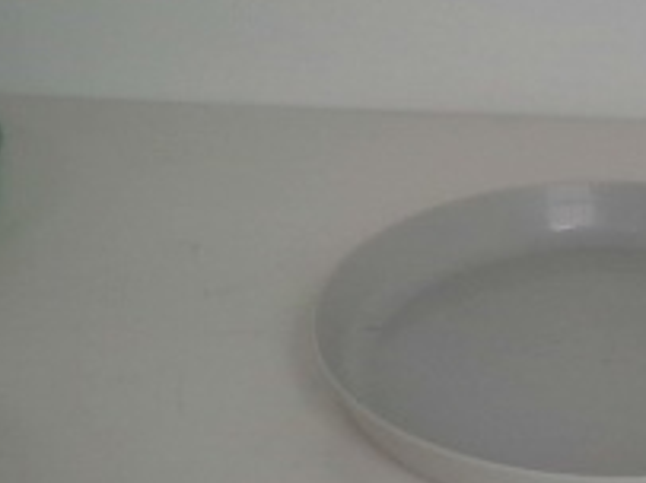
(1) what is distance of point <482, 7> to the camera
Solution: 24.8 inches.
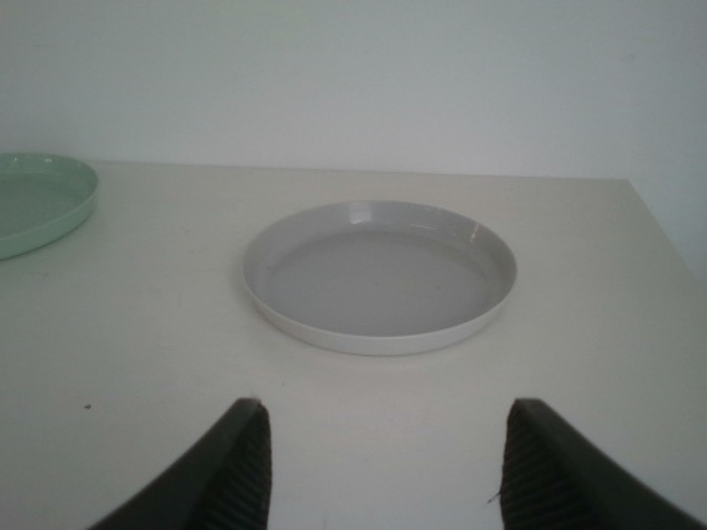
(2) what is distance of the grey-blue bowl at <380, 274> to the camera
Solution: 18.6 inches.
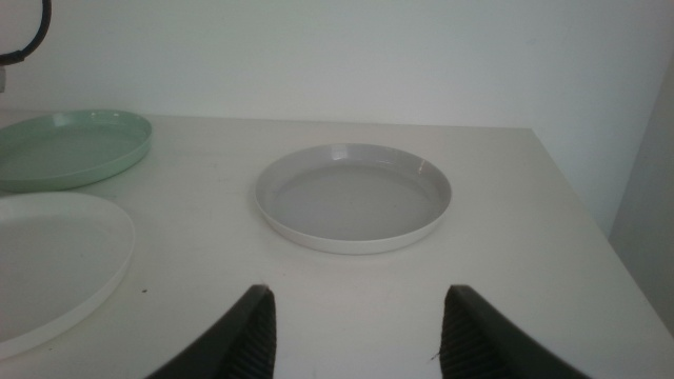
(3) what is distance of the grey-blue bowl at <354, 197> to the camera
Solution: 18.5 inches.
